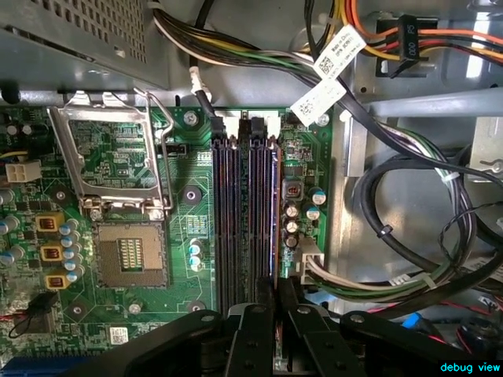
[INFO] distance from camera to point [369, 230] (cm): 20.4
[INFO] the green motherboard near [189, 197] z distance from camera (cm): 18.0
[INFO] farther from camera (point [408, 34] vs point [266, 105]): point [266, 105]
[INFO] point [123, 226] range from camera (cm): 18.2
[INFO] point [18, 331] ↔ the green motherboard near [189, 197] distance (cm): 14.1
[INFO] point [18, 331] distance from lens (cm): 19.5
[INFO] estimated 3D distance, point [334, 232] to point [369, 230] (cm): 2.5
